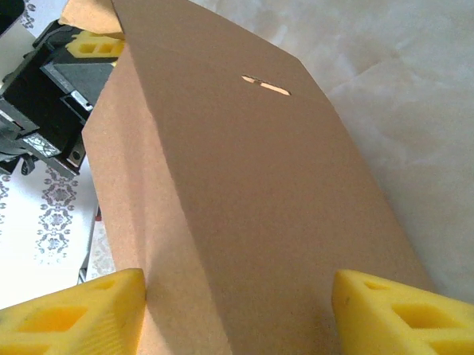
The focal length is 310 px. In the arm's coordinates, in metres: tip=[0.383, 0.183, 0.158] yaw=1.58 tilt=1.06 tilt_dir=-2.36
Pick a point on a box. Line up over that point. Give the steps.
Box: pixel (239, 196)
Where the gripper would land: (241, 285)
Gap right in the image ≈ -0.001 m
Gap up in the image ≈ 0.027 m
Image right, in the arm's axes = (cos(yaw), sin(yaw)) = (cos(1.58), sin(1.58)) = (-0.009, 1.000)
Image up, in the arm's axes = (-sin(yaw), cos(yaw)) = (-1.000, -0.009)
Move = gap right × image right + gap up × image up = -0.001 × (-0.009, 1.000) + 0.027 × (-1.000, -0.009) = (-0.027, -0.001) m
New position = tip + move = (0.383, 0.183) + (-0.027, -0.001) = (0.356, 0.182) m
Length of the move = √((-0.027)² + (-0.001)²) = 0.027 m
Lined up before the move (within 0.02 m)? 0.027 ≥ 0.02, so no
